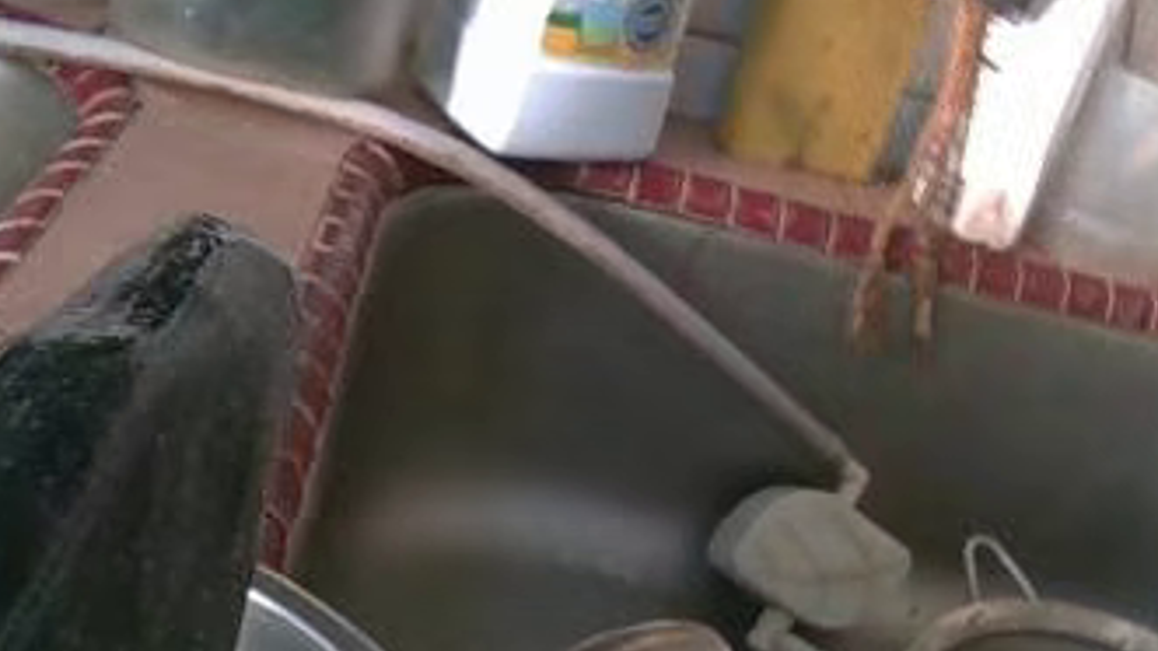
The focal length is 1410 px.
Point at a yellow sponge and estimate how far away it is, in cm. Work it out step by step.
Pixel: (837, 29)
Endpoints: (745, 36), (904, 78)
Apparent span = √((904 - 745)² + (78 - 36)²) = 164 px
True span ≈ 6.5 cm
Depth = focal length × true span / apparent span = 1410 × 6.5 / 164 = 55.9 cm
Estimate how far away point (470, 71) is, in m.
0.486
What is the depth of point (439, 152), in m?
0.469
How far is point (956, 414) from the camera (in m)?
0.553
